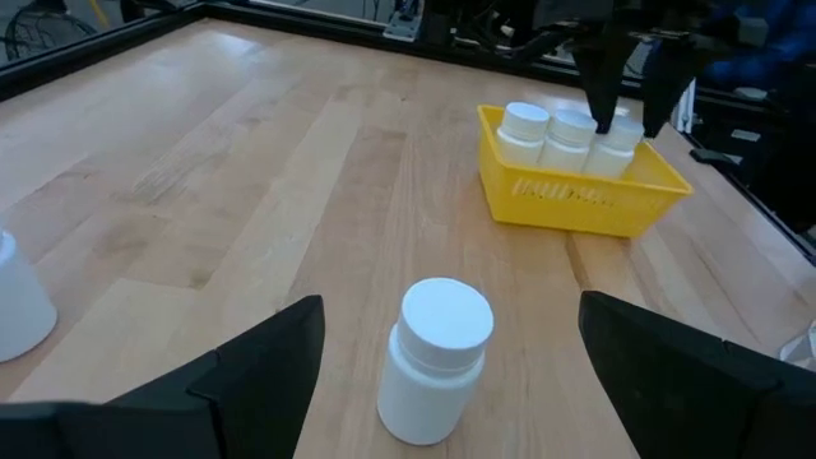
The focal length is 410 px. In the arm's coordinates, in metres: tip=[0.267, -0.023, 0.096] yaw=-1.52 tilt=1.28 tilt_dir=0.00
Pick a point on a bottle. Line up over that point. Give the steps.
Bottle: pixel (443, 327)
Going straight down, the gripper lands: below the image
Error right in the image ≈ 0.007 m
Error up in the image ≈ 0.024 m
Image right, in the arm's axes = (cos(yaw), sin(yaw)) = (cos(-1.52), sin(-1.52)) = (0.051, -0.999)
Image up, in the arm's axes = (-sin(yaw), cos(yaw)) = (0.999, 0.051)
Move = error right × image right + error up × image up = 0.007 × (0.051, -0.999) + 0.024 × (0.999, 0.051) = (0.024, -0.006) m
Goal = tip + move = (0.267, -0.023) + (0.024, -0.006) = (0.291, -0.029) m
Length of the move = √(0.024² + (-0.006)²) = 0.025 m
Lined up to begin with (within 0.02 m)? 0.025 ≥ 0.02, so no
